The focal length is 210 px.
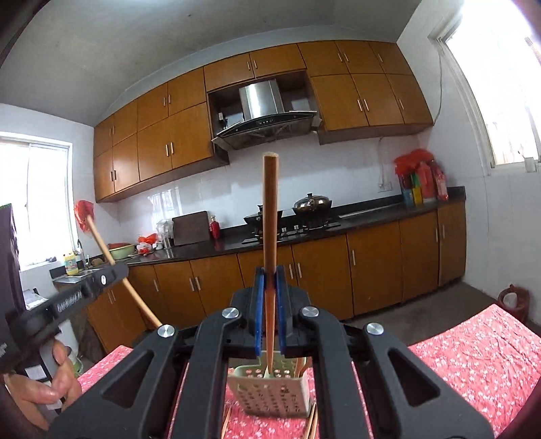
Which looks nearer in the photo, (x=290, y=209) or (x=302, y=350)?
(x=302, y=350)

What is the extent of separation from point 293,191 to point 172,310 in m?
1.483

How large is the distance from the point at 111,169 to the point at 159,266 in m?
1.206

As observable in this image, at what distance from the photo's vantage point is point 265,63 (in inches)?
55.89

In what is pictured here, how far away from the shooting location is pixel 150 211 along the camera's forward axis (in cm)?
204.4

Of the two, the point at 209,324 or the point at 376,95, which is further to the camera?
the point at 376,95

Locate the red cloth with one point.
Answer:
(480, 358)

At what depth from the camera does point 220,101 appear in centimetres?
170.9

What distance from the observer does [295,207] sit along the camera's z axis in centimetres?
155.5

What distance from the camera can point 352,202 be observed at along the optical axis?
178.6 centimetres

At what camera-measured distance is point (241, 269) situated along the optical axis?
1.372m

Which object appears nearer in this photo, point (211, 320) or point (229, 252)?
point (211, 320)

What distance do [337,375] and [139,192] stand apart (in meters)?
2.491

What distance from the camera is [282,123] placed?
141.6 cm

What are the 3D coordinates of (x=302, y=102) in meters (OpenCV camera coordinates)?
(0.309, -1.122, 1.763)

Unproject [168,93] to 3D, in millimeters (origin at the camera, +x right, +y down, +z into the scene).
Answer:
(-963, -1195, 1534)

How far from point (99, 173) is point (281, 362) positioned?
248.8 centimetres

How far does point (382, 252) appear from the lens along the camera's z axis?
1263 mm
